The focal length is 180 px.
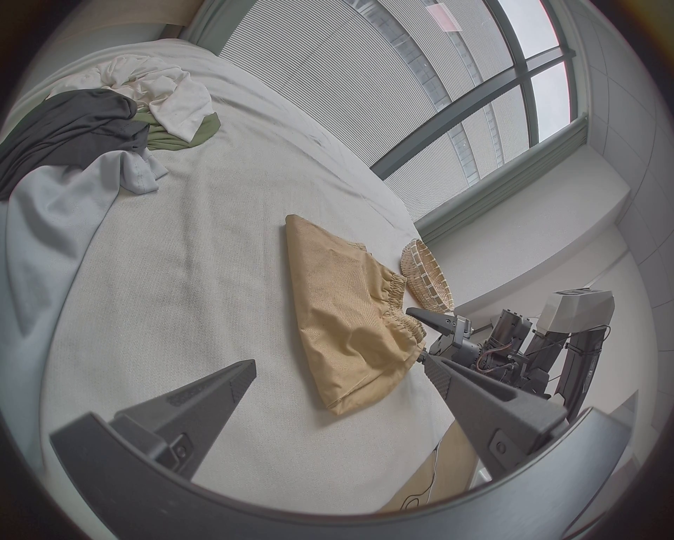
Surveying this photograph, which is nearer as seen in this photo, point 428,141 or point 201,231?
point 201,231

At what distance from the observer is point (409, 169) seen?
1.277m

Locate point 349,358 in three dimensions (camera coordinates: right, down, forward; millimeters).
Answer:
(15, 109, 212)

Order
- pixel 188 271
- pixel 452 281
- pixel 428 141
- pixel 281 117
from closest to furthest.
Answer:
pixel 188 271, pixel 281 117, pixel 428 141, pixel 452 281

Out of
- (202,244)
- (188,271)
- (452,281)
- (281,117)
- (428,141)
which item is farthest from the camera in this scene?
(452,281)

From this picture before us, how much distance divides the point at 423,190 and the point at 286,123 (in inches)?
53.43

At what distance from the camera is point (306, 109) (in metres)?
0.877

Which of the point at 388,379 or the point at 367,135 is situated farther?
the point at 367,135

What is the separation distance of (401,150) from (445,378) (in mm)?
1522

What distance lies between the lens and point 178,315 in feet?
0.410

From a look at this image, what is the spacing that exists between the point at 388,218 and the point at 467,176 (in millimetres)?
1281

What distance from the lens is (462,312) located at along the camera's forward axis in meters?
1.776

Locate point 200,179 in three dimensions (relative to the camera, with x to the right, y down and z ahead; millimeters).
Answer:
(-184, -122, 193)

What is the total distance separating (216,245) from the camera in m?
0.181

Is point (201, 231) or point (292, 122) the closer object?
point (201, 231)

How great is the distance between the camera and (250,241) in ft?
0.716

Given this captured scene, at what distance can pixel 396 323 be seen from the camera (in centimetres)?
28.4

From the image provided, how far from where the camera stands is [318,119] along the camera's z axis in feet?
3.097

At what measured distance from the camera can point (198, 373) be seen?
0.375 feet

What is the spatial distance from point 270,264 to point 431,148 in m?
1.519

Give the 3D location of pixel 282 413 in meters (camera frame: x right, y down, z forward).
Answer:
(-0.053, 0.139, 0.144)

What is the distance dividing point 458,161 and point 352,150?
2.990 ft

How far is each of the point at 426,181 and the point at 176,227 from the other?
1.698m
